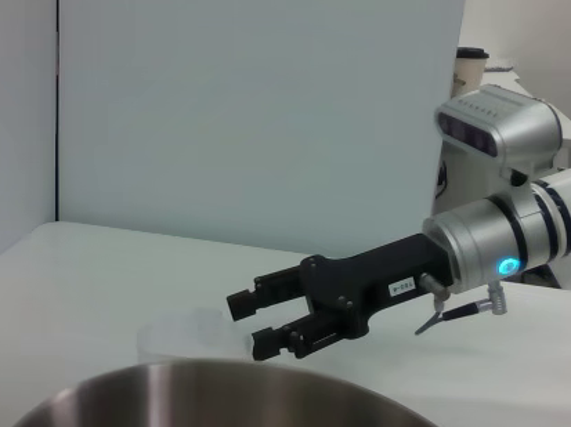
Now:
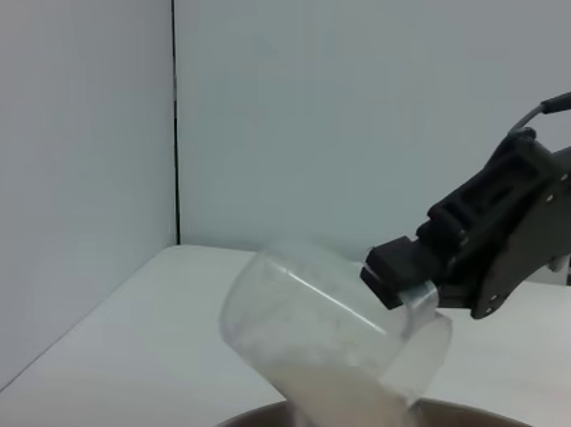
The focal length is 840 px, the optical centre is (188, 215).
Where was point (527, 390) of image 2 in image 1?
[380, 362]
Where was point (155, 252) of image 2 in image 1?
[31, 228]
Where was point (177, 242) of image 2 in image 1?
[55, 218]
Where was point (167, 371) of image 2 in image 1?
[36, 342]
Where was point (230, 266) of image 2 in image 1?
[107, 243]
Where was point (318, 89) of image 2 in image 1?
[199, 70]
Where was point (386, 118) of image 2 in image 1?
[263, 102]
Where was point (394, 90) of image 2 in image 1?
[271, 75]
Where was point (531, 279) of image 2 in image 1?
hidden
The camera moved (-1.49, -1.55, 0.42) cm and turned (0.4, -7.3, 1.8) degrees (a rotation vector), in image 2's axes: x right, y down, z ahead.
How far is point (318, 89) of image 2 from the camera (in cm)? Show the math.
Same point in image 1: (199, 70)
Lens distortion: small
Without the rotation = (199, 70) rotated by (-0.4, 7.3, -1.8) degrees = (302, 73)
Disparity in x = 302 - 318 = -16 px
Pixels from centre = 302 - 188 = 114 px
Depth = (focal length * move right - pixels from centre * move ahead) / disparity = (840 * (-1.49) - 114 * 0.42) / (-16) = (-1251.6 - 47.88) / (-16) = -1299.48 / (-16) = 81.2 cm
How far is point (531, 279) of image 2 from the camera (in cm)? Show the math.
Same point in image 1: hidden, so can't triangulate
Depth by eye: about 79.3 cm
